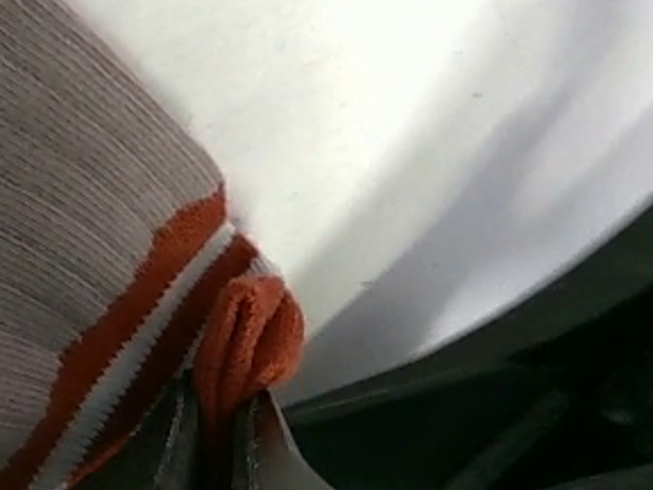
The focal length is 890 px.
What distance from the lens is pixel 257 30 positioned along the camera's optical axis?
13.5 cm

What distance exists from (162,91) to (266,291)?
0.124ft

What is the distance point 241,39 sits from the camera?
0.436 feet

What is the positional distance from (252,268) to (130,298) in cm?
2.8

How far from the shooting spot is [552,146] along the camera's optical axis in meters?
0.283

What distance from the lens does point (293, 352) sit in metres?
0.152

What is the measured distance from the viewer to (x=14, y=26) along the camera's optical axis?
3.87 inches

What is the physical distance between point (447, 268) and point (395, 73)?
0.091m

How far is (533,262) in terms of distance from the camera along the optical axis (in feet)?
1.095

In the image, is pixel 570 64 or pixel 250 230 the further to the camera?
pixel 570 64

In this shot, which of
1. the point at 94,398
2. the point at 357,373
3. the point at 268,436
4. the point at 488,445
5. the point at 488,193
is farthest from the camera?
the point at 488,193

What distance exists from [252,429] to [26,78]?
5.3cm

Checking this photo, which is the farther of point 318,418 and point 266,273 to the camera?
point 318,418

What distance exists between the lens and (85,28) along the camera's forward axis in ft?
0.351

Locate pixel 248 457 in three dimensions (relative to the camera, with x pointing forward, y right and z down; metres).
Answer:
(0.105, -0.009, 0.025)

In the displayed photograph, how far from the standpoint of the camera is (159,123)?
4.95 inches

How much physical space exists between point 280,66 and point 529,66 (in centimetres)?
11.0

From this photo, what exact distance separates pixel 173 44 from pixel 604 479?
0.113m

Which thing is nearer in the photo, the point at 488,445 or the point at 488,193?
the point at 488,445

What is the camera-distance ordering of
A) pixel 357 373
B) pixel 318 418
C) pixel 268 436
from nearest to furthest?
pixel 268 436, pixel 318 418, pixel 357 373

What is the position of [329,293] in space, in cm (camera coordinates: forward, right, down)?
(19.9, 0.0, 1.1)

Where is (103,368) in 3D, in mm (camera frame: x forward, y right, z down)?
(136, -35, 19)

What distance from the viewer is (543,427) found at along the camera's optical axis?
215 mm
